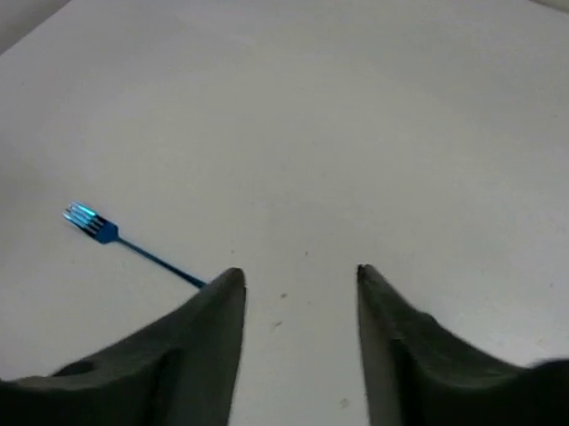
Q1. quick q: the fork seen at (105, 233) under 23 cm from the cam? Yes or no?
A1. No

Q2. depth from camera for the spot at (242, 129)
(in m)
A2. 0.551 m

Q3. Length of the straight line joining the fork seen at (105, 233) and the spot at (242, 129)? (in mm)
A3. 183 mm

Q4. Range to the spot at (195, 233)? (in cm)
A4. 49.5 cm

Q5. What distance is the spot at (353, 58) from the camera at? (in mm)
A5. 580 mm

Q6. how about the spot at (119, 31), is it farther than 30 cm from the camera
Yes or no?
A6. Yes

